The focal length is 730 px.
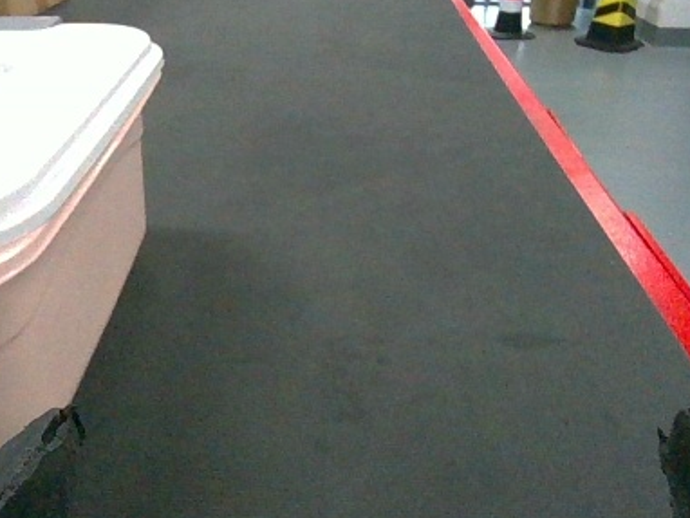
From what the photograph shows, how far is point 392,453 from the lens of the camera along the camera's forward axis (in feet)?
1.271

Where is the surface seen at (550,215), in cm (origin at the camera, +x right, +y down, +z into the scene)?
(17.7, -3.8, 64.0)

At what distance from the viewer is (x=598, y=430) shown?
1.340 ft

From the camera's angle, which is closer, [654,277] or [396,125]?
[654,277]

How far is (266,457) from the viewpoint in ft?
1.250

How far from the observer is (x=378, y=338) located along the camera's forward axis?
474mm

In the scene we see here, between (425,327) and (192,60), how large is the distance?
69.2 cm

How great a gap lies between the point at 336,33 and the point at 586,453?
0.929m

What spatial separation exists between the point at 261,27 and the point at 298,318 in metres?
0.848

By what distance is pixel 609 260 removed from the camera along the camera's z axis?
56.9cm

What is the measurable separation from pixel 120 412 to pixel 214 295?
0.127 m

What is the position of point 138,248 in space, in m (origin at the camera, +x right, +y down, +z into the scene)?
(-0.156, -0.008, 0.534)

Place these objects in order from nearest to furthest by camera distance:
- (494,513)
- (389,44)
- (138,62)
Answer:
(494,513)
(138,62)
(389,44)

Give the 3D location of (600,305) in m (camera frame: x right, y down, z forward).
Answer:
(0.178, 0.033, 0.516)

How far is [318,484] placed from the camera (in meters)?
0.368

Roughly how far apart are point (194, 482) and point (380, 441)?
102mm

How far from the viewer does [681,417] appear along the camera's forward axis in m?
0.096

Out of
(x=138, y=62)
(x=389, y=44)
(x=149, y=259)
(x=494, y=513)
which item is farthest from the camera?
(x=389, y=44)

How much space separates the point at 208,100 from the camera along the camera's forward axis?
0.883 m

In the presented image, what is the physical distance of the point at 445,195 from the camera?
0.668m

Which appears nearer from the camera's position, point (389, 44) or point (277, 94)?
point (277, 94)

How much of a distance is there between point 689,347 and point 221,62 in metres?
0.755

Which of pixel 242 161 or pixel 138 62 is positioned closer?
pixel 138 62
